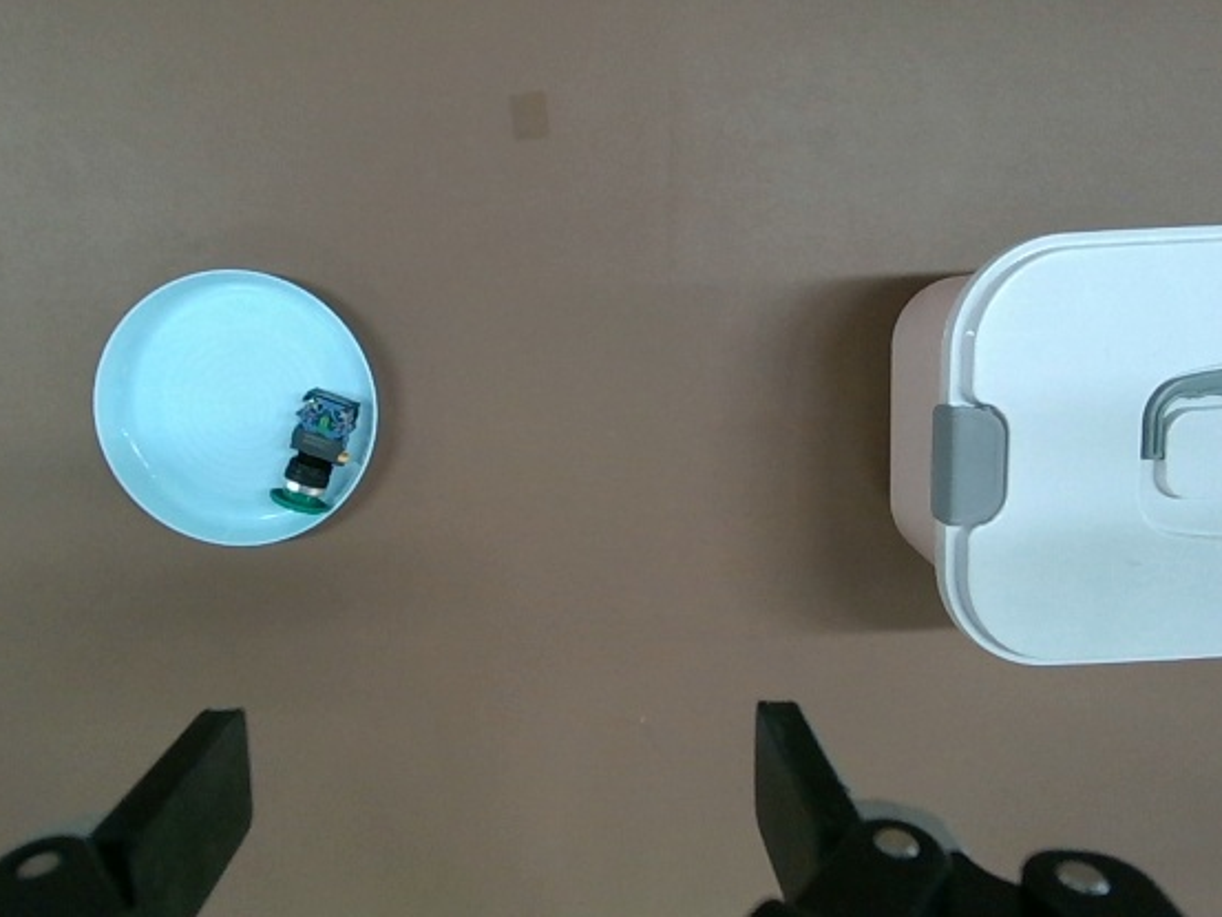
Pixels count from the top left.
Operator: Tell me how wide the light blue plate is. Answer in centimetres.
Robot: Around 18.6 cm across.
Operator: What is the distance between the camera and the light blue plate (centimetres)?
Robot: The light blue plate sits about 57.3 cm away.
